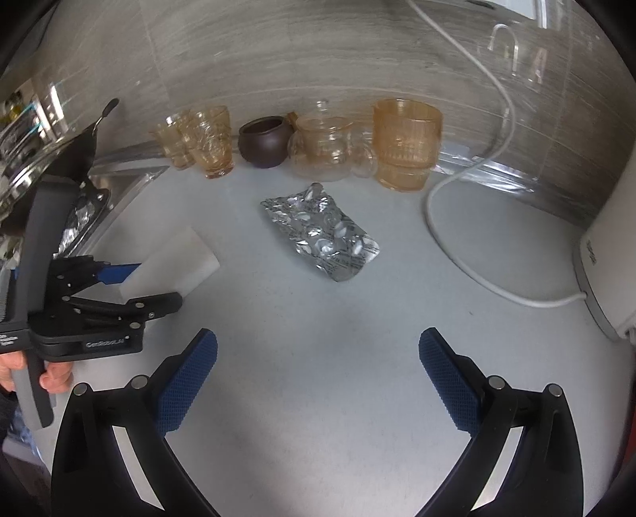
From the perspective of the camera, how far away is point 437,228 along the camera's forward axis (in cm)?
21.2

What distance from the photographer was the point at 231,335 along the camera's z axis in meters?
0.17

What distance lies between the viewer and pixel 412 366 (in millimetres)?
144

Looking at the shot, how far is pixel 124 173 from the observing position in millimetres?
403

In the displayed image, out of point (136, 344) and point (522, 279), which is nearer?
point (136, 344)

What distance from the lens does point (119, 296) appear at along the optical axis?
0.668ft

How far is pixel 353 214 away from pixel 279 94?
201 mm

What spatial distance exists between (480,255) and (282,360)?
0.19 meters

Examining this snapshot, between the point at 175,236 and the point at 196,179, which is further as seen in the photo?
the point at 196,179

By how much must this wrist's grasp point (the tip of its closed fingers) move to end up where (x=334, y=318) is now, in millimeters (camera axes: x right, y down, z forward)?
(12, 4, 44)

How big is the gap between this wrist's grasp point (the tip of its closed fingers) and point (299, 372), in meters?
0.04

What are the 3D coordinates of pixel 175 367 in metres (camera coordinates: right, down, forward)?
(-0.052, 0.039, 0.073)

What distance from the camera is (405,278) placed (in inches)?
7.34

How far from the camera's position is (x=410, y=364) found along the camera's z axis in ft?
0.48

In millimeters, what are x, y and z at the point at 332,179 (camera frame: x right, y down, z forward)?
(18, -93, 269)

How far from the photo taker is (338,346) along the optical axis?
160mm

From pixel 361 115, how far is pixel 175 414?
31.9 centimetres

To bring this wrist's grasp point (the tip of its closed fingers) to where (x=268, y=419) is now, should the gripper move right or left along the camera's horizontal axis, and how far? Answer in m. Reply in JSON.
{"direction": "left", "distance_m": 0.032}

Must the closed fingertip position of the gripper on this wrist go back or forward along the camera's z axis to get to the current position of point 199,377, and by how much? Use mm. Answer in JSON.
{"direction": "back", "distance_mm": 44}

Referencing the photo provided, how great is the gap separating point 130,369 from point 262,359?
0.428ft

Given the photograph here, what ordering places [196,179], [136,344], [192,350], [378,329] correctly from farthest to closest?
1. [196,179]
2. [378,329]
3. [136,344]
4. [192,350]

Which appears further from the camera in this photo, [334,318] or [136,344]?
[334,318]

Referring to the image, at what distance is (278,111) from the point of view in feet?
0.96

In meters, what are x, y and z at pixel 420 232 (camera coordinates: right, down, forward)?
(0.096, -0.027, 0.213)

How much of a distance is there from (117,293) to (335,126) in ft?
1.00

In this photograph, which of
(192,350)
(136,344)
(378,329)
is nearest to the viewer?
(192,350)

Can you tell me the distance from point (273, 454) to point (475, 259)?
221mm
